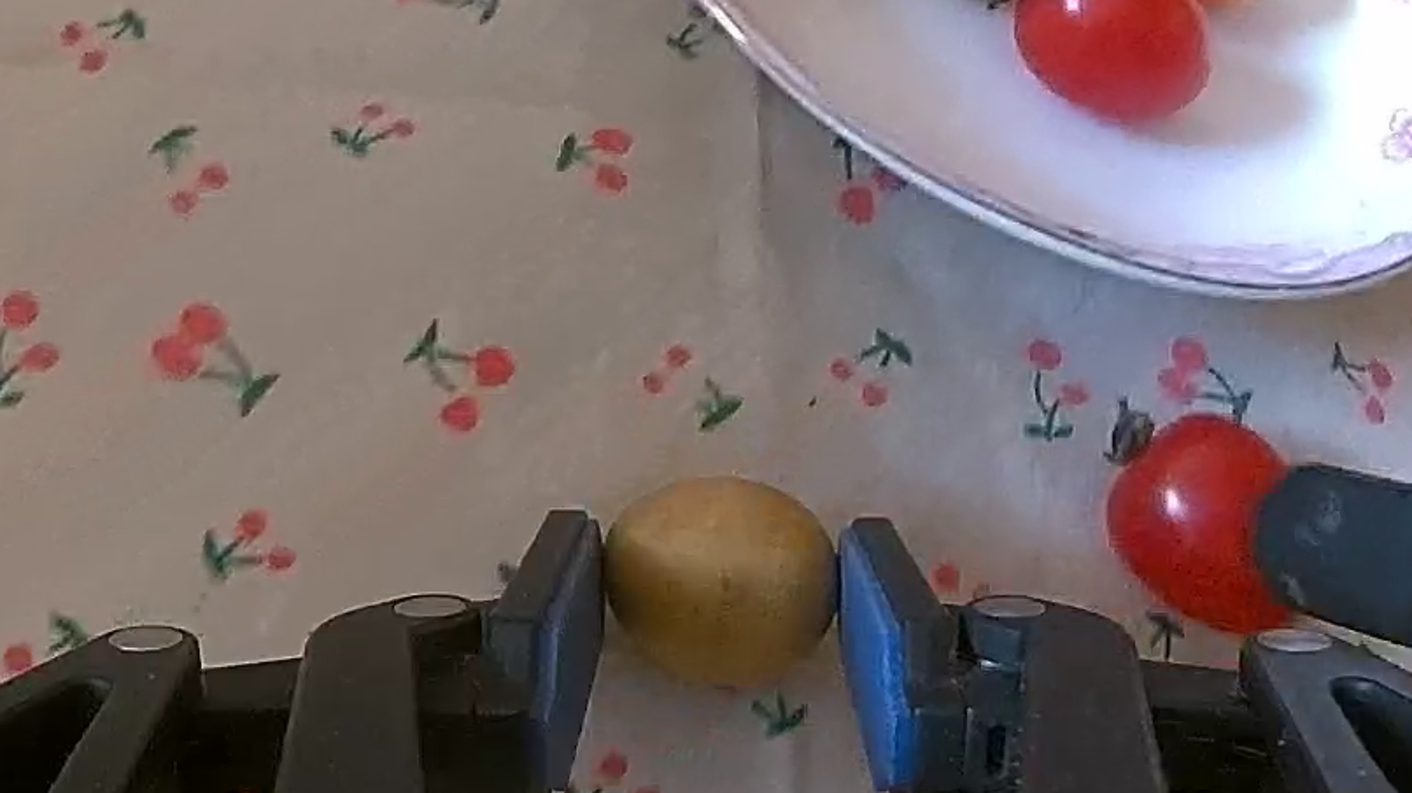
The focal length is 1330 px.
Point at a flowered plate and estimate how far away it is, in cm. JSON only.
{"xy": [1400, 186], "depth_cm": 21.6}
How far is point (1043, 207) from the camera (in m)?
0.214
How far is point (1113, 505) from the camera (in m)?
0.191
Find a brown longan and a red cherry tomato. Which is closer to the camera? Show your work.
Brown longan: pixel (722, 580), depth ≈ 14.6 cm
Red cherry tomato: pixel (1192, 519), depth ≈ 17.7 cm
Compare the depths: 14.6 < 17.7
Answer: brown longan
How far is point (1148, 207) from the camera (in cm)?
21.9
